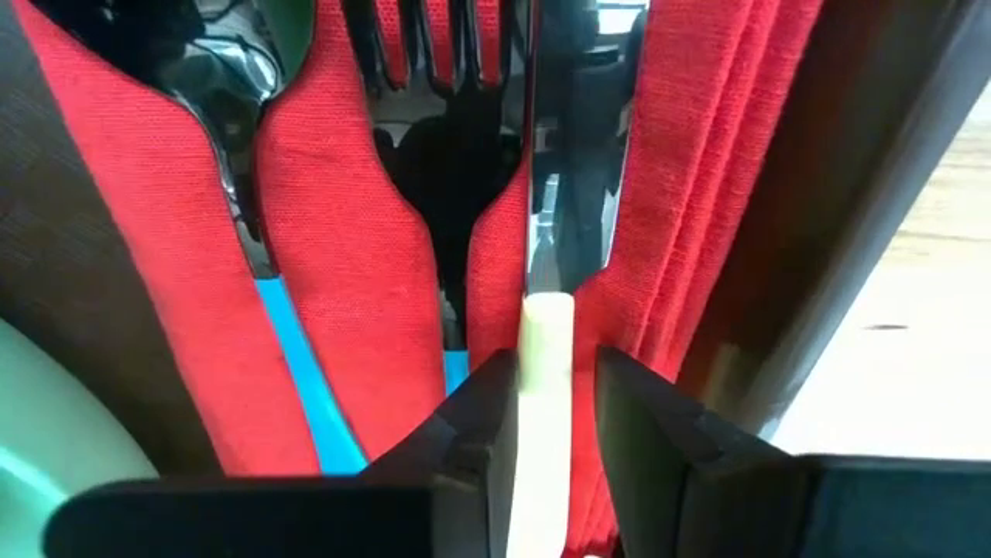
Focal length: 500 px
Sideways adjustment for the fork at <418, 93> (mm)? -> left 24 mm
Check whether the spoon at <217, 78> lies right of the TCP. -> no
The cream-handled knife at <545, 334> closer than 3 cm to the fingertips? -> yes
